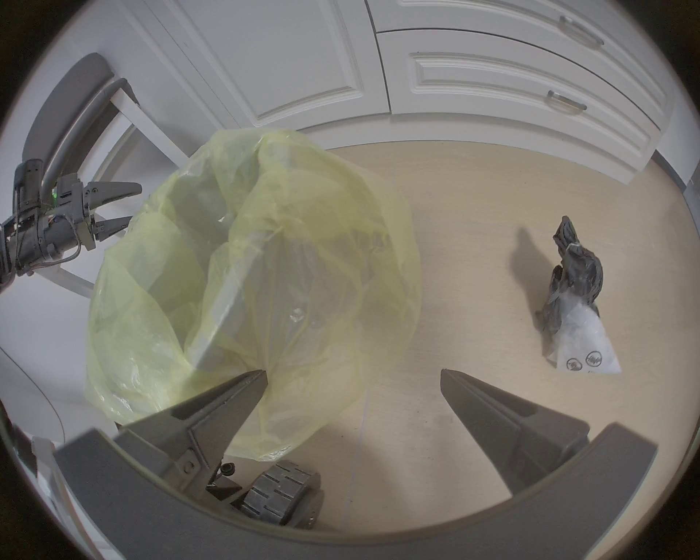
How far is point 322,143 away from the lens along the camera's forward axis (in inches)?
17.74

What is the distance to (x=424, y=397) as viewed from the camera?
0.224 m

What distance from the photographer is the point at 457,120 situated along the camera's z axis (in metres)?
0.310

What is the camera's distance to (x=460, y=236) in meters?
0.287

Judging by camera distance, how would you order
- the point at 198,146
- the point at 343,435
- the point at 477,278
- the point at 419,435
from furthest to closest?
the point at 198,146 → the point at 477,278 → the point at 343,435 → the point at 419,435

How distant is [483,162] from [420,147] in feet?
0.498

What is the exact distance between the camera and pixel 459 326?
24.3 centimetres

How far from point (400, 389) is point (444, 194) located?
0.349m

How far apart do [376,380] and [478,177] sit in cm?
42.8

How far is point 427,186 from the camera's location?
0.341 m

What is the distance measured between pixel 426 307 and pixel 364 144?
44.5 centimetres

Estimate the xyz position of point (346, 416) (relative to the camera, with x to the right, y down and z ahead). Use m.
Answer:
(-0.005, 0.199, 0.240)

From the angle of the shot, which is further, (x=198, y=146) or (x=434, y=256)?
(x=198, y=146)

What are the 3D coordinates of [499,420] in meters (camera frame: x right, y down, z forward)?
(0.051, 0.048, 0.044)

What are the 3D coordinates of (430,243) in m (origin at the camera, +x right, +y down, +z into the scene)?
(0.133, -0.062, 0.298)

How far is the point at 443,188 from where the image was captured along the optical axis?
0.329 m

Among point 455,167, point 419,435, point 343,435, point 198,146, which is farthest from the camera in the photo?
point 198,146

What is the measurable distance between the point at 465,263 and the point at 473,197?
0.148 m

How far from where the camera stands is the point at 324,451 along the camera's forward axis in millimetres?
226

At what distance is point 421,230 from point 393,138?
0.290m

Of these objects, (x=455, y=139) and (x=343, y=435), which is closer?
(x=343, y=435)

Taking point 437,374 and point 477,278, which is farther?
point 477,278

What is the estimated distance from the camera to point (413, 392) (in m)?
0.230
